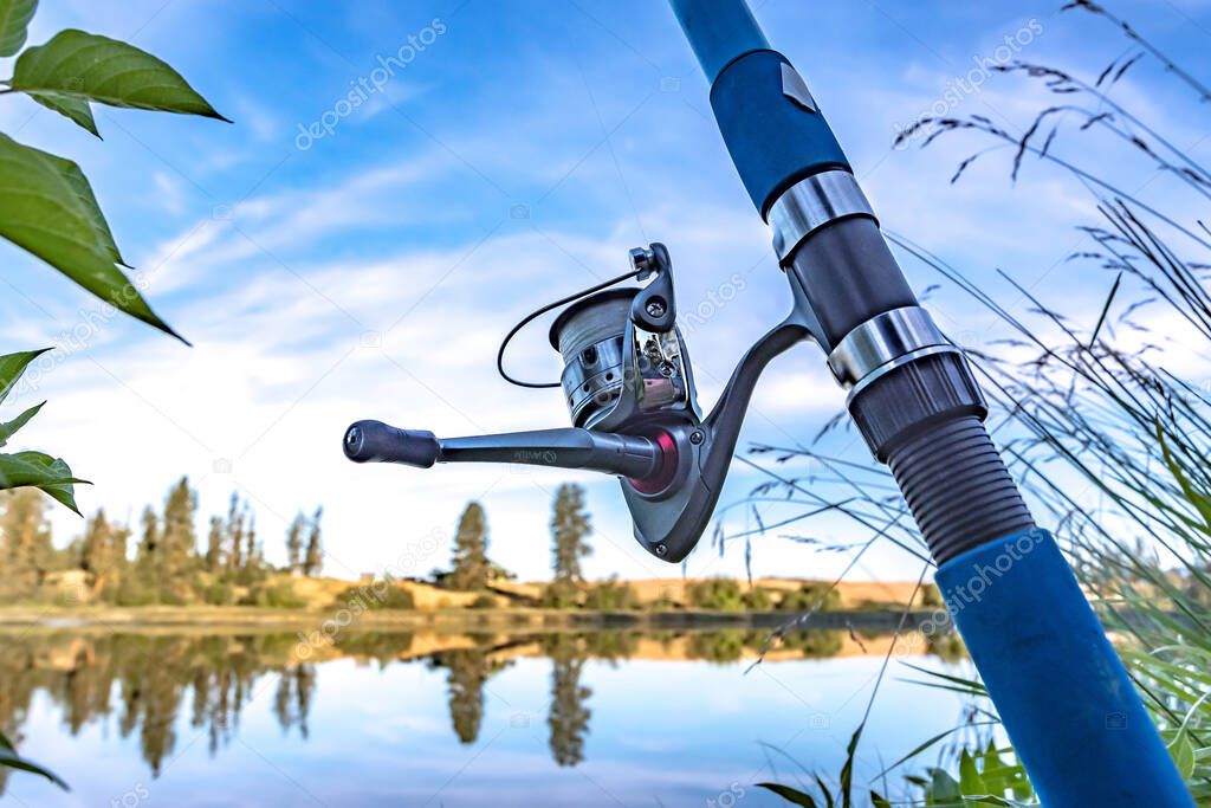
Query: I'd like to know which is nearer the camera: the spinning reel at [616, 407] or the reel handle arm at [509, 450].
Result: The reel handle arm.
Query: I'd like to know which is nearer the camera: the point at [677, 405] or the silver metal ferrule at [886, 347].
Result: The silver metal ferrule at [886, 347].
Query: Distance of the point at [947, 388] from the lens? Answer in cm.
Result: 29.3cm.
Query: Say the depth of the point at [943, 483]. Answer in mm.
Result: 288mm.
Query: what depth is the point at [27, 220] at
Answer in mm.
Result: 161mm.
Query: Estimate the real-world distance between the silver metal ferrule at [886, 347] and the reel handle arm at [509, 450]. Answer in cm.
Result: 9.5cm.
